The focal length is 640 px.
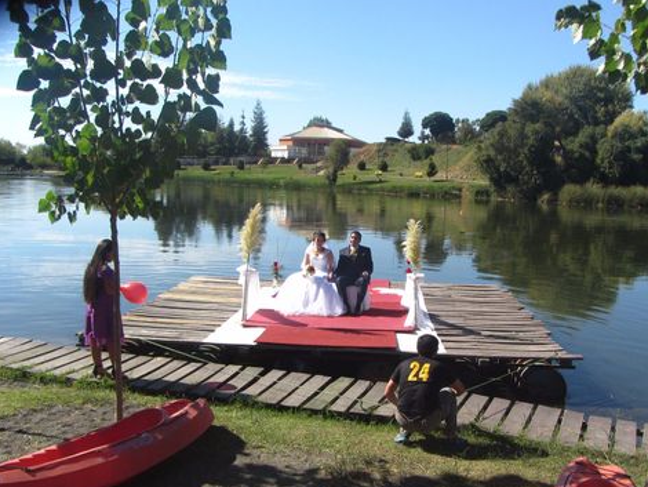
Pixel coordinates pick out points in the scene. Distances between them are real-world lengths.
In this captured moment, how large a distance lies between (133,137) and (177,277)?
56.8 ft

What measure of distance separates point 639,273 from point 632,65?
77.3 feet

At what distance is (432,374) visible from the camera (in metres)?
7.00

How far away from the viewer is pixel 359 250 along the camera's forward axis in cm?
1413

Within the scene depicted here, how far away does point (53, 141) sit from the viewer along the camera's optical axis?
6124 mm

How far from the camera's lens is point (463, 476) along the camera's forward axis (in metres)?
6.28

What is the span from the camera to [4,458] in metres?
6.50

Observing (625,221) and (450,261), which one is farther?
(625,221)

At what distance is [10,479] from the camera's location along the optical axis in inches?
201

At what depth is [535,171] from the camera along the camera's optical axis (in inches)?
2664

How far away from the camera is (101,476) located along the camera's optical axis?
5.54 meters

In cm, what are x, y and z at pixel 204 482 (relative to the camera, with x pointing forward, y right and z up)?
(609, -114, -228)

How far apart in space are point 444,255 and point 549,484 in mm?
24793

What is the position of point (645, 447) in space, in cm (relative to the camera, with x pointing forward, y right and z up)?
(752, 394, -250)

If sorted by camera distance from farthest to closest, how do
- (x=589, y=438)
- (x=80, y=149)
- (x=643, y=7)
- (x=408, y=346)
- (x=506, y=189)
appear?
1. (x=506, y=189)
2. (x=408, y=346)
3. (x=589, y=438)
4. (x=80, y=149)
5. (x=643, y=7)

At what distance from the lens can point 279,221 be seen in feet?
151

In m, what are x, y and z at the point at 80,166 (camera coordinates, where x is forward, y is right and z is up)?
(6.13, -2.25, 0.71)

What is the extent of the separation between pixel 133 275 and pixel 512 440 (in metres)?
18.3

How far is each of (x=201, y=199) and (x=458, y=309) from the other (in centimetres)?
5032

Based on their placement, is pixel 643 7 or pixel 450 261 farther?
pixel 450 261

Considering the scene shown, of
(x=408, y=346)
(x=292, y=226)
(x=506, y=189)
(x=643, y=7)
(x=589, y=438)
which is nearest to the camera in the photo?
(x=643, y=7)

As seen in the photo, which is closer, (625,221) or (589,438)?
(589,438)

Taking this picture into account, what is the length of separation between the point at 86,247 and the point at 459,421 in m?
25.6
